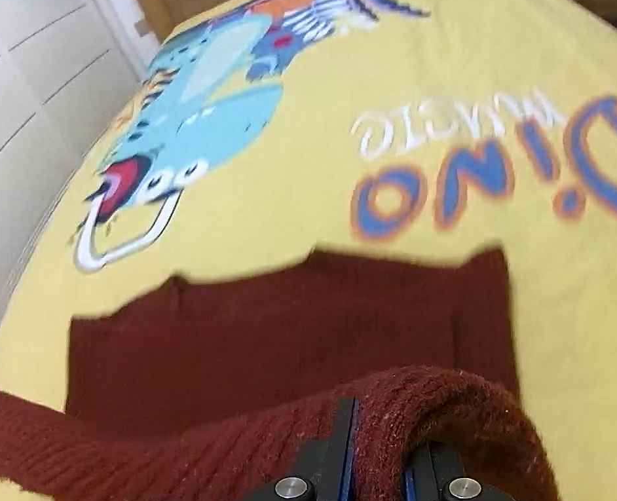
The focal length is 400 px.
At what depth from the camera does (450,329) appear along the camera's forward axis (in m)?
0.284

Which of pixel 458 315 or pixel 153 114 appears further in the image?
pixel 153 114

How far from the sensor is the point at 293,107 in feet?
2.275

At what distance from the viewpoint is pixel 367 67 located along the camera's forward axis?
2.335 ft

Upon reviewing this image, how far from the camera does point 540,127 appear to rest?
1.407 feet

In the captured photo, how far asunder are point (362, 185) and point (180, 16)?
66.11 inches

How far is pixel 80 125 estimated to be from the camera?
1.514 meters

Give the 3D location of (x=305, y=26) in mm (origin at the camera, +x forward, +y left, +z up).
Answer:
(1072, 36, 663)

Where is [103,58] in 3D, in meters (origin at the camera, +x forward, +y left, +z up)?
(1.667, 1.046, 0.964)

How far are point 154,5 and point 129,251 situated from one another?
1.596m

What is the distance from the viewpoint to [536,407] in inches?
9.26

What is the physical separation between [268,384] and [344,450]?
0.257 meters

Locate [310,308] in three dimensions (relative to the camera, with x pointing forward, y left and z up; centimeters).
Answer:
(35.9, -0.1, -5.2)

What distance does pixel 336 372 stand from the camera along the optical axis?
30.8 cm

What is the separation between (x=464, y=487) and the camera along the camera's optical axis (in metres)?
0.068

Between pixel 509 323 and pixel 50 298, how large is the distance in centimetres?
73.4

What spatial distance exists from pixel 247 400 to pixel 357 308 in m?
0.123

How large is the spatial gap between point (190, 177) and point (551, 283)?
1.851 ft

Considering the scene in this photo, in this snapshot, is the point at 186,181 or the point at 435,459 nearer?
the point at 435,459

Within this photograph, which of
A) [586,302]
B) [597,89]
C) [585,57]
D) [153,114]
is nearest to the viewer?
[586,302]

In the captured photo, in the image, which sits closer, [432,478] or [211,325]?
[432,478]

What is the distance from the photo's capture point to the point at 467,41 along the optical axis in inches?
26.83

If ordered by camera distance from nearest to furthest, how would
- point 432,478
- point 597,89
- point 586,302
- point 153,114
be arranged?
point 432,478 → point 586,302 → point 597,89 → point 153,114
